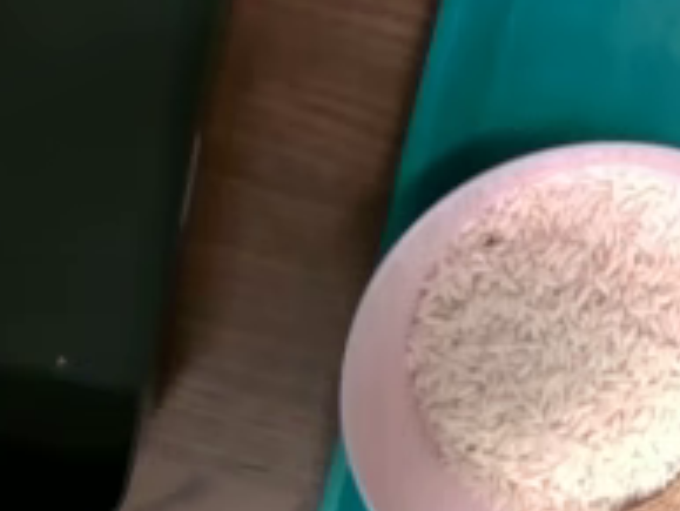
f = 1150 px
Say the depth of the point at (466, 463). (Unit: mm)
291 mm
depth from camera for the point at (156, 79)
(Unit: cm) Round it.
30 cm
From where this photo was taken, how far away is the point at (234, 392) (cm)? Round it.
32 cm
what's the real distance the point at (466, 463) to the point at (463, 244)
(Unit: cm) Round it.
6 cm
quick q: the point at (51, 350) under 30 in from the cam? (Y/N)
Y
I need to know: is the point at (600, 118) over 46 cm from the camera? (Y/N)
N
